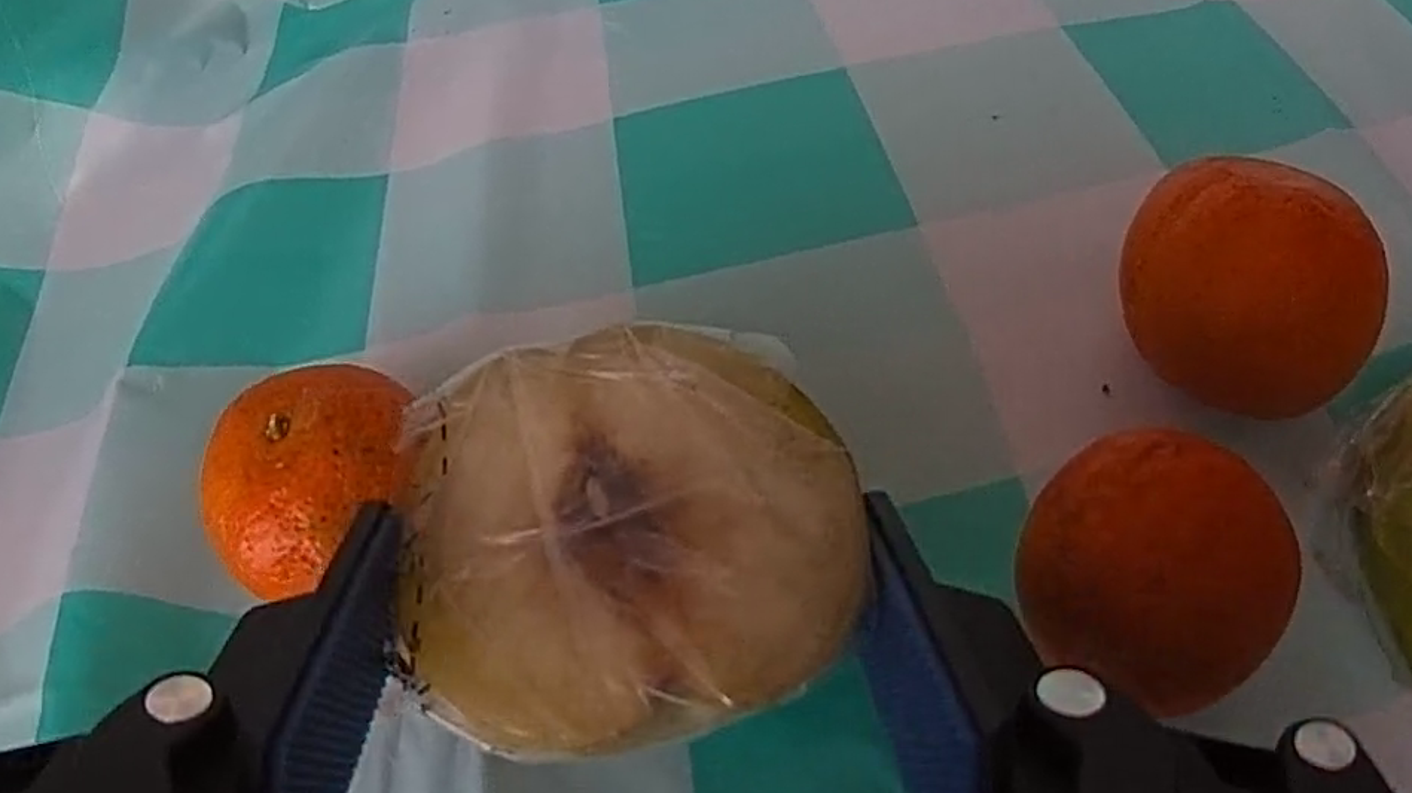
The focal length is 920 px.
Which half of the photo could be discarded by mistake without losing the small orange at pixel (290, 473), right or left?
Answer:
right
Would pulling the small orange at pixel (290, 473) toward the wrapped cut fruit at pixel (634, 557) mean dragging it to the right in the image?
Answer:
yes
